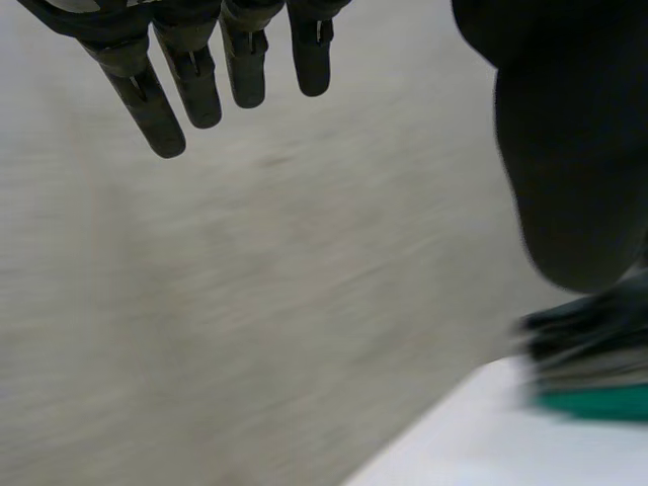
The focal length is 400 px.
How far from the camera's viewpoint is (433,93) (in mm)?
1144

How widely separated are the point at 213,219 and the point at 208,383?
26.3 cm

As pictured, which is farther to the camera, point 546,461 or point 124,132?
point 124,132

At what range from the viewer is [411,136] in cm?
103.2

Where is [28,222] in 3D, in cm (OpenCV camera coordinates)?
(-39.4, -3.2, 52.4)

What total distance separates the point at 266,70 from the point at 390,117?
0.34 metres

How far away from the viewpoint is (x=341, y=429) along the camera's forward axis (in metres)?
0.69

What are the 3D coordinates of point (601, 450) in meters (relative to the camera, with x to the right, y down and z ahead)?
(0.331, 0.243, 0.471)

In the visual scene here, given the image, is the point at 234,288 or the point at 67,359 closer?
the point at 67,359

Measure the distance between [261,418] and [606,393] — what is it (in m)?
0.48

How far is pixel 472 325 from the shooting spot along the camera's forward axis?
3.152 ft

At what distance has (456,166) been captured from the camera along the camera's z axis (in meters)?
1.10

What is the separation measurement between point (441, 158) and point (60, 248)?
901mm

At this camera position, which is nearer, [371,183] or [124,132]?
[124,132]

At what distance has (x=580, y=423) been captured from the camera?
20.86 inches

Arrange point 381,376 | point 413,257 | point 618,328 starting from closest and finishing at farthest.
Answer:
point 618,328
point 381,376
point 413,257

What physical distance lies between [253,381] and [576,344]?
0.47 m

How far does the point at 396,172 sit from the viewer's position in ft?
3.14

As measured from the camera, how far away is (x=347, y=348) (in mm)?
747

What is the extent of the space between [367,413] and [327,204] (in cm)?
41.1

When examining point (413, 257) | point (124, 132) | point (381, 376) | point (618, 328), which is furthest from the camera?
point (413, 257)

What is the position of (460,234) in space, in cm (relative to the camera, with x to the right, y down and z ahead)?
(35.0, -3.1, 103.0)

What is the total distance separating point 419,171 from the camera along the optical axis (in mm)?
1008
